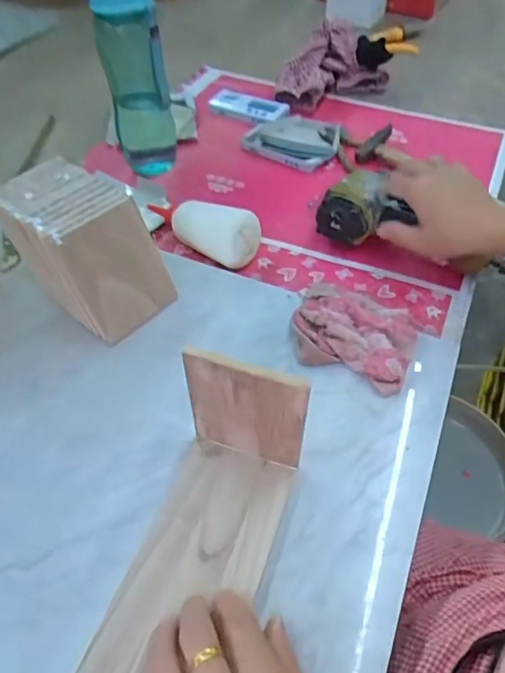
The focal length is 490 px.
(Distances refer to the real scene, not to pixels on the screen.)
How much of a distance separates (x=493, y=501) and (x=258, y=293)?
53.0cm

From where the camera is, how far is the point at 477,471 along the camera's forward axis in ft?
2.511

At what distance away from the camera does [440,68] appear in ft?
3.054

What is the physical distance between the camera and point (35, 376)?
18.18 inches

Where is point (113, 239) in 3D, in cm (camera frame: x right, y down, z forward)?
(-12.4, -8.7, 45.1)

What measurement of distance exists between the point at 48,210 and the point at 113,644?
345 millimetres

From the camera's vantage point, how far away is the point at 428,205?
0.453m

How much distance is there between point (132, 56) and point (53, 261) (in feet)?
1.064

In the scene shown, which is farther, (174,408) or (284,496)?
(174,408)

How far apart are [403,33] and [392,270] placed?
0.730 m

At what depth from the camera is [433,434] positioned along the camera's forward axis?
0.408m

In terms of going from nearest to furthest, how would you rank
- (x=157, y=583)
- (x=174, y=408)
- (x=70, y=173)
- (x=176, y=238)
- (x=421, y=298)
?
(x=157, y=583) → (x=174, y=408) → (x=70, y=173) → (x=421, y=298) → (x=176, y=238)

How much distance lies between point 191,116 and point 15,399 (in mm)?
554

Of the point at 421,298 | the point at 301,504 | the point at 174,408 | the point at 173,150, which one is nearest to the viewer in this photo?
the point at 301,504

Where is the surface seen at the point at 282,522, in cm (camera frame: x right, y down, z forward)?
(2.3, 13.8, 36.2)

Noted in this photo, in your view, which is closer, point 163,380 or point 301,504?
point 301,504

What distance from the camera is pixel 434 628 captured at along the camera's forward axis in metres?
0.346

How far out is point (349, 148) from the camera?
2.460 ft

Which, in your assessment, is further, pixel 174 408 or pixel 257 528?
pixel 174 408

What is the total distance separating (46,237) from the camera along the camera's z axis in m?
0.421

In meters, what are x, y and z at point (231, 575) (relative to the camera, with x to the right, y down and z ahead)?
(-0.014, 0.164, 0.337)

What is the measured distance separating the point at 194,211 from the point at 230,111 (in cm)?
33.4

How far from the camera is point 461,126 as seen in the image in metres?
0.809
